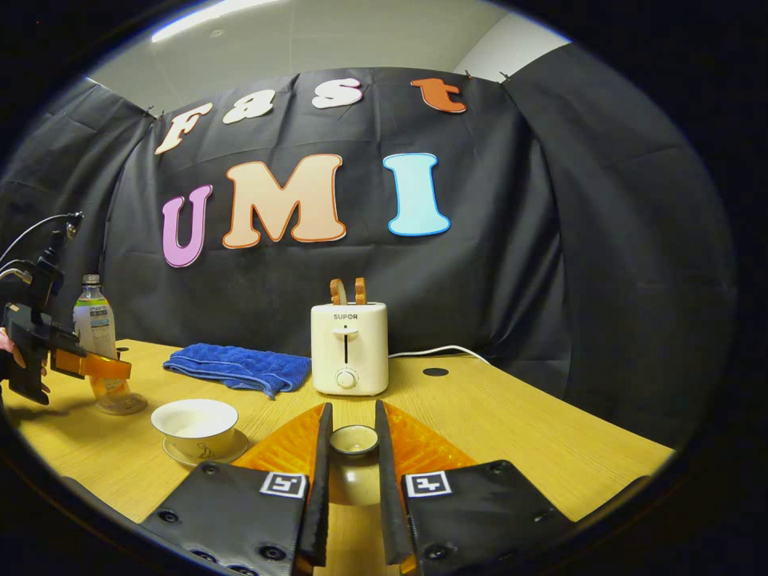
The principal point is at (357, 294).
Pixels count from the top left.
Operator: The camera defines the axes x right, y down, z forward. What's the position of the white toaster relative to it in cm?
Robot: (-1.4, 6.0, 40.8)
